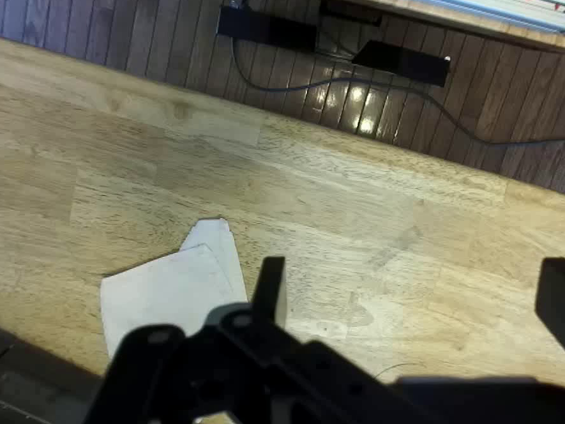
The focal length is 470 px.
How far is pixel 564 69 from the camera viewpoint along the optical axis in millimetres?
1258

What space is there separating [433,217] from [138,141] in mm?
340

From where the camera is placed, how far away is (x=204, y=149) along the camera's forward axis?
0.528m

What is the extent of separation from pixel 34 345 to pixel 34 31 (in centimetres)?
108.2

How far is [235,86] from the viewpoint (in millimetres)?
1338

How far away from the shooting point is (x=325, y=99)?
1.324 m

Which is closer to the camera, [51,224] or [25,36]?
[51,224]

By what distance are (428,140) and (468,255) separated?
2.824 feet

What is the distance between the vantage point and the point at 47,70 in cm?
52.2

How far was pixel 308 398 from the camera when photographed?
85mm

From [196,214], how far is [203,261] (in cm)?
5.6

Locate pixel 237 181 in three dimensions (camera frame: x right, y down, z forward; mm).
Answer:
(-49, -35, 532)

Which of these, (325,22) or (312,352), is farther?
(325,22)

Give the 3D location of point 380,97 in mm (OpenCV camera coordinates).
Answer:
(279, -324, 1310)

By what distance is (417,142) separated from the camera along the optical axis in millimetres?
1328

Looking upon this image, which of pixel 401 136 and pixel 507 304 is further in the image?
pixel 401 136

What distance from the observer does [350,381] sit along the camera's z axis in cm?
8.7

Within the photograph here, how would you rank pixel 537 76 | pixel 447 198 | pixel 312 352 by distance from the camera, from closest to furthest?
pixel 312 352 < pixel 447 198 < pixel 537 76

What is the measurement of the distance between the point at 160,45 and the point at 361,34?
0.554 meters

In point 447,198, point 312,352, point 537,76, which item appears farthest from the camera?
point 537,76

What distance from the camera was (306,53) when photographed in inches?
51.41

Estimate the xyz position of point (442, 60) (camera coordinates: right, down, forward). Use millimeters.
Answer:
(442, -419, 1269)

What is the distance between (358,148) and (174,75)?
967 millimetres
